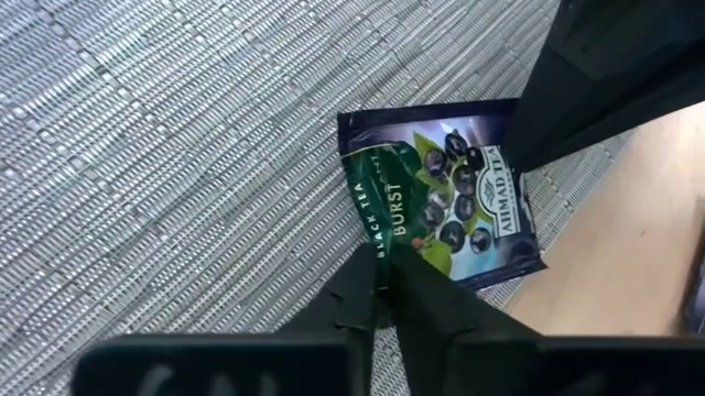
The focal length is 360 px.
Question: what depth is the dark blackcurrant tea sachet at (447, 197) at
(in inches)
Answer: 4.6 in

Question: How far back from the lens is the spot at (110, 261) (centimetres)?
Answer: 9.0 cm

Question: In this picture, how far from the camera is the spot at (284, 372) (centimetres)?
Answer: 3.6 cm

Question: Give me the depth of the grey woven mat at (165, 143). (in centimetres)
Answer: 9.4 cm

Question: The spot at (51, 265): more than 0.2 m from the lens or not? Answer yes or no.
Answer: No

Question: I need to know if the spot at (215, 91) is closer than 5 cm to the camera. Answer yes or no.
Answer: No

